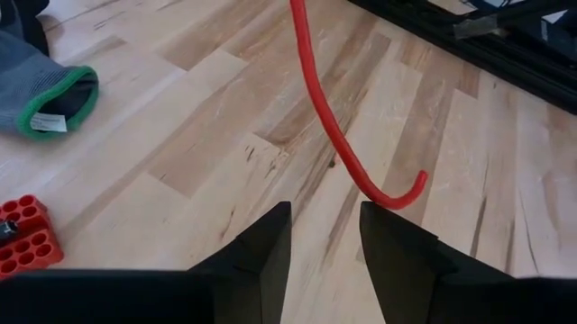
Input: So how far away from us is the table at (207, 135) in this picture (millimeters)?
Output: Around 255 mm.
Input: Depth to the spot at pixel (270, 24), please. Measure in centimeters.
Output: Looks like 36.4 cm.
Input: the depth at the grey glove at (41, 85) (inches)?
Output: Maybe 8.7 in.
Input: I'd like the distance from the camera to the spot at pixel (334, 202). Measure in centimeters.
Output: It's about 24.7 cm away.
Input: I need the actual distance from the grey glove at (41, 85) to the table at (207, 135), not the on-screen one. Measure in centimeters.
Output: Straight line: 12.8 cm.
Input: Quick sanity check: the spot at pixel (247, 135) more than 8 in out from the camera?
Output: yes
